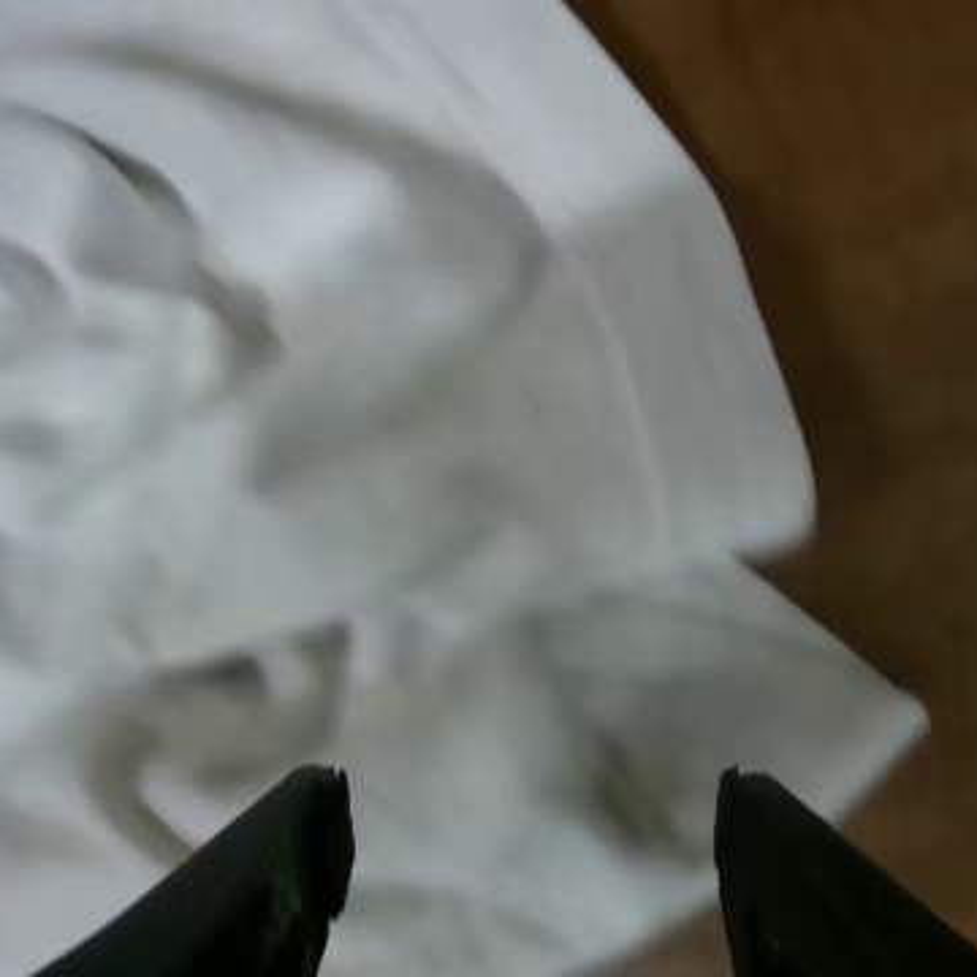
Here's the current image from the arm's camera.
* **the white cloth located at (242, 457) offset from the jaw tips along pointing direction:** 8 centimetres
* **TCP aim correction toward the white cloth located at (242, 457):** Left by 6 centimetres, up by 1 centimetre
